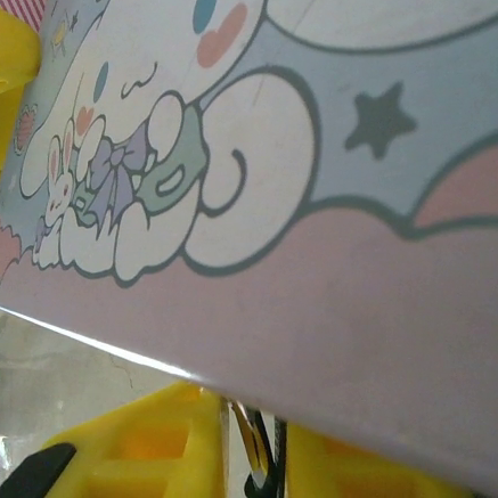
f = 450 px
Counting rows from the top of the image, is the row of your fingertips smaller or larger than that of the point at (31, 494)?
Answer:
The row number is smaller for the fingertips.
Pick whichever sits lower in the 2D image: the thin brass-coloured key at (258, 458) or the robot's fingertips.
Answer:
The thin brass-coloured key at (258, 458) is lower in the 2D image.
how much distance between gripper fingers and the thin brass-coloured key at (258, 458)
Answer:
Around 1.2 cm, I'd say.
